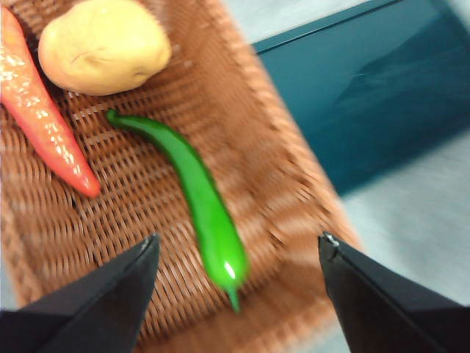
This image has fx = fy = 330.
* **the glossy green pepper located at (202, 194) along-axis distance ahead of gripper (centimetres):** 9.7
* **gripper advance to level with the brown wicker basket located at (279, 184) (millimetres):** 114
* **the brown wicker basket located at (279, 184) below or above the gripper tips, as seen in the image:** above
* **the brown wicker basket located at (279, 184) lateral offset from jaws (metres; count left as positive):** -0.029
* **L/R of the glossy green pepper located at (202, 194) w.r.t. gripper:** left
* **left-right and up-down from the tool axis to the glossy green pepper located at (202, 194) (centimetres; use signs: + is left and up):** 2.7, -2.1
